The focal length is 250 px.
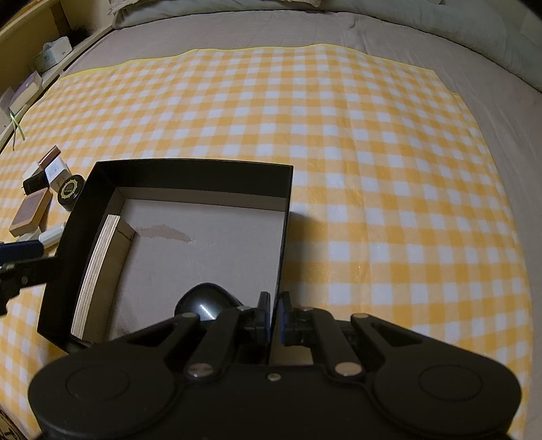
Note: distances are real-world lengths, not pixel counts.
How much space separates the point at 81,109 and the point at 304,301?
0.533 m

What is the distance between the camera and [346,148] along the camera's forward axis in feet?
0.910

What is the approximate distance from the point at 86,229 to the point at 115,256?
0.142 ft

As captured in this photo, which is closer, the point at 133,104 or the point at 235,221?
the point at 235,221

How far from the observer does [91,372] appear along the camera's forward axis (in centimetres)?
4.3

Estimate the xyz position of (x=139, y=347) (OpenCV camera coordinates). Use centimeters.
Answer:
(-3.9, 3.2, 5.8)

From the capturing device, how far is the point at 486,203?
0.247 metres

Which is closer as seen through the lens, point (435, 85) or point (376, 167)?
point (376, 167)

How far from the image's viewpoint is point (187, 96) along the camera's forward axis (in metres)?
0.338

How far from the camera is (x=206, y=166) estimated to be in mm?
194

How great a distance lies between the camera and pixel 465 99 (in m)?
0.345

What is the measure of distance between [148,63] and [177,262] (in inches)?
18.22

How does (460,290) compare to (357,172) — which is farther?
(357,172)

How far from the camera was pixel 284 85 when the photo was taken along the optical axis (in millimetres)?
334

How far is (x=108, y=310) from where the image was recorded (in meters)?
0.197

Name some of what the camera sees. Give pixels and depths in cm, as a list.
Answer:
- plywood block [98, 271]: 18.5 cm
- black box [189, 176]: 20.9 cm

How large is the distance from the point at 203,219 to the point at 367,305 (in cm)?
17.3

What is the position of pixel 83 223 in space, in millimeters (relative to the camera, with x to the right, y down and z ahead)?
(-191, -11, 195)
